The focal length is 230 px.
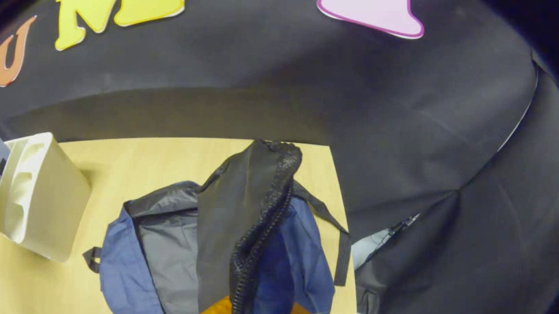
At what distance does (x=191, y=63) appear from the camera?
368 millimetres

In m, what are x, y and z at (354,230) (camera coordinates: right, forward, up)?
(0.317, 0.844, -0.319)

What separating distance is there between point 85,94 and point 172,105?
240 millimetres

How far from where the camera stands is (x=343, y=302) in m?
0.341

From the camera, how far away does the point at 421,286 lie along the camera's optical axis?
2.018 ft

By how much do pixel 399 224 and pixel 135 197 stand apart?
3.904ft

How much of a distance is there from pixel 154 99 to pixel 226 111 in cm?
16.4

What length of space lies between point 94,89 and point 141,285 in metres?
0.494

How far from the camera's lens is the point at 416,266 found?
0.719 m

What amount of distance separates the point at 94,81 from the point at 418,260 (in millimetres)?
1259

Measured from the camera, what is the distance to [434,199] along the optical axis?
0.622m

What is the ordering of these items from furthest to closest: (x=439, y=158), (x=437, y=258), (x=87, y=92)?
(x=437, y=258)
(x=439, y=158)
(x=87, y=92)

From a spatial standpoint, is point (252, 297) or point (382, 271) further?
point (382, 271)

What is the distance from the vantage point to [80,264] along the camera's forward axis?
0.278m

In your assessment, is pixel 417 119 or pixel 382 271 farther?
pixel 382 271

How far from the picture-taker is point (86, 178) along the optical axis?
1.417ft

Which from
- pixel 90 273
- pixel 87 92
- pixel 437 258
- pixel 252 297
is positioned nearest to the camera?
pixel 252 297

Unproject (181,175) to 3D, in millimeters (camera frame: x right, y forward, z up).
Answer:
(-222, 484, -40)

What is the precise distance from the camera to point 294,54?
36.0 centimetres

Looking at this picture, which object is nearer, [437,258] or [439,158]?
[439,158]

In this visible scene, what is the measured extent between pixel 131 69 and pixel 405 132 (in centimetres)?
61.9

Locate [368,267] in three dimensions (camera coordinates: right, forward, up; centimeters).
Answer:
(54.5, 109.3, -67.8)

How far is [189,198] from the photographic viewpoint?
387 millimetres
